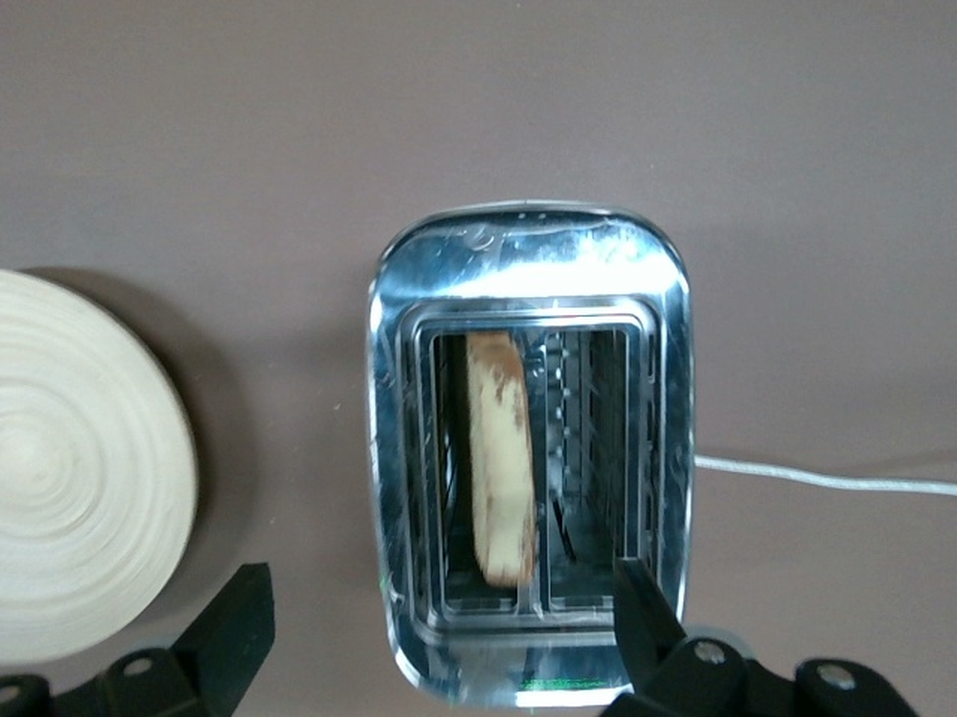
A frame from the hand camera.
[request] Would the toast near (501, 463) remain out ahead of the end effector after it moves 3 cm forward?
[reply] yes
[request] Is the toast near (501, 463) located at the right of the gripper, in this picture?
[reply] yes
